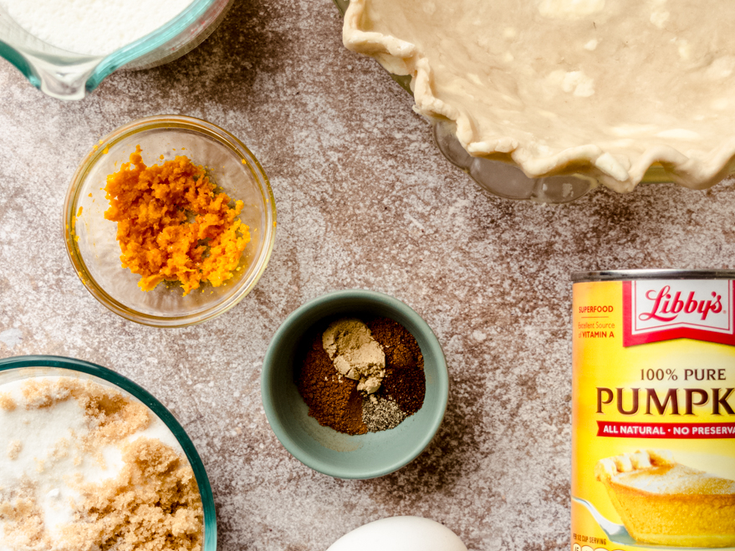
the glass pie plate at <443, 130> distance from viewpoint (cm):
42.2
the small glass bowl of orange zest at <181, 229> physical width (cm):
7.4
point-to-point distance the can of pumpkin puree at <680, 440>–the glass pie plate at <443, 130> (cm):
13.4
